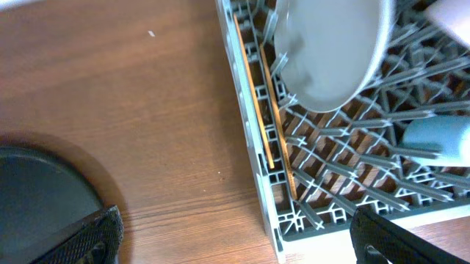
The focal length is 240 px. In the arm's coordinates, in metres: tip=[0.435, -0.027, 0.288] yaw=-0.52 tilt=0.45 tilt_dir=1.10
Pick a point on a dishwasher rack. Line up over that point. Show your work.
Dishwasher rack: pixel (349, 171)
Spot straight below the gripper: (237, 155)
Gap right in the image ≈ 0.140 m
Gap up in the image ≈ -0.012 m
Image right, in the arm's axes = (cos(yaw), sin(yaw)) = (cos(-0.52), sin(-0.52)) = (0.868, -0.497)
Image up, in the arm's axes = (-sin(yaw), cos(yaw)) = (0.497, 0.868)
Move = gap right * image right + gap up * image up = 0.140 * (0.868, -0.497) + (-0.012) * (0.497, 0.868) = (0.116, -0.080) m
Target = tip + move = (0.435, -0.027) + (0.116, -0.080) = (0.551, -0.107) m
Distance to move = sqrt(0.116^2 + (-0.080)^2) = 0.141 m
Lined up before the move (within 0.02 m)? 0.141 >= 0.02, so no
